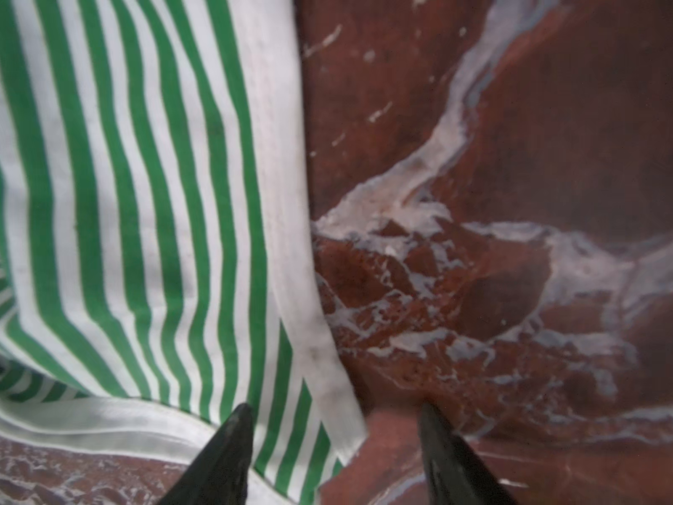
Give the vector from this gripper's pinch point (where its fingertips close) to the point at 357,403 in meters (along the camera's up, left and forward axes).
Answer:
(0.003, -0.009, 0.002)

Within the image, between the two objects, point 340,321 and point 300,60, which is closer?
point 300,60

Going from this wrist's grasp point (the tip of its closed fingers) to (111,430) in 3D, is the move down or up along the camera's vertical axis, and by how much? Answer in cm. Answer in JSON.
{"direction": "down", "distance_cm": 2.2}

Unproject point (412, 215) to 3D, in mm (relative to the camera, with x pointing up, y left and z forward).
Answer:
(9, -19, 71)

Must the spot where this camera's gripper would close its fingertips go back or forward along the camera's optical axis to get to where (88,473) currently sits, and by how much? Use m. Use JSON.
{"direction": "forward", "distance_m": 0.055}

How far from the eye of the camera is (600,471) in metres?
0.092

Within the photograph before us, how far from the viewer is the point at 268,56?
0.202 ft

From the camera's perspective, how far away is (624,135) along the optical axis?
0.059m

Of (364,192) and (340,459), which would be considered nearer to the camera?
(364,192)

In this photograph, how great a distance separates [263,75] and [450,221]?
0.177 feet

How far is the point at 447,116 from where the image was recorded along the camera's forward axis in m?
0.062

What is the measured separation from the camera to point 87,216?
8.6 centimetres

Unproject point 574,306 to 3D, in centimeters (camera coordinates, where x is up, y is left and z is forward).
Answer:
(-1.3, -6.1, 7.3)

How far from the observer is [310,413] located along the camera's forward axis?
100 mm

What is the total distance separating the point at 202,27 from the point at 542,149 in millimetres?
78

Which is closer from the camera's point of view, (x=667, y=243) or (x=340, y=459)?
(x=667, y=243)

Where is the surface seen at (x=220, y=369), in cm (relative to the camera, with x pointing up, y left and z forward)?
(-3.9, 4.1, 9.9)

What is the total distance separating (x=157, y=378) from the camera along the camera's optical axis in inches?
4.21

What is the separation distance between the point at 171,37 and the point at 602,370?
0.135m

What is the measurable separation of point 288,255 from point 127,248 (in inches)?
2.07

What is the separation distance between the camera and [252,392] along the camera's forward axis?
0.328ft

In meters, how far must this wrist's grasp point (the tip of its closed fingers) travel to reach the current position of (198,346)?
0.049

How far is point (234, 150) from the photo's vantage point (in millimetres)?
71

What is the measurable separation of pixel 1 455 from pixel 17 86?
8.06 inches

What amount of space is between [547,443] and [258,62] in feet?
0.432
